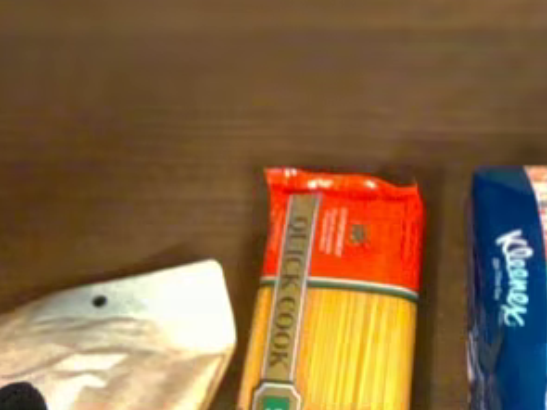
Looking at this photo, what's the depth of the point at (438, 303)? Answer: The point at (438, 303) sits about 12.6 inches away.
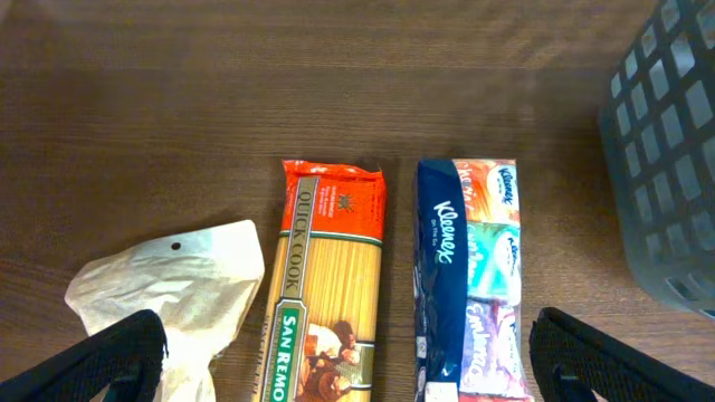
Looking at this photo, what's the depth of the point at (69, 120)? Answer: The point at (69, 120) sits about 15.3 inches away.
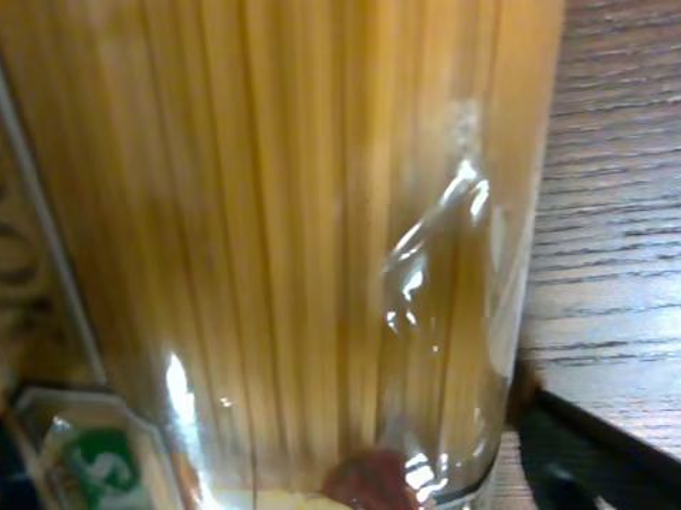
Looking at this photo, what's the depth of the point at (592, 60)? Answer: The point at (592, 60) sits about 2.8 inches away.
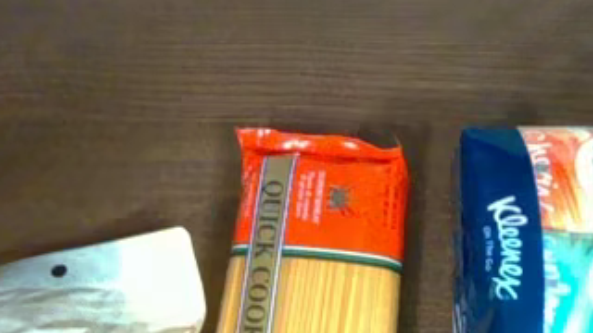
Looking at this photo, what's the depth of the point at (23, 117)? Answer: The point at (23, 117) sits about 15.1 inches away.
